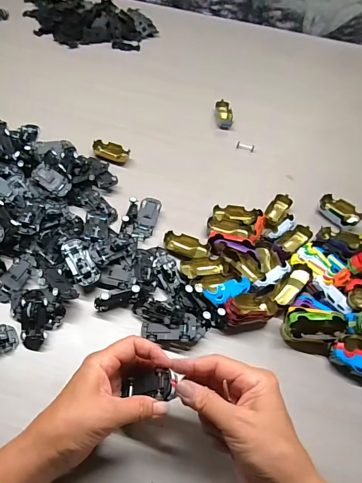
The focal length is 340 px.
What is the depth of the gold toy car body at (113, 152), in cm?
57.8
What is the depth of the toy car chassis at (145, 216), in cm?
50.4
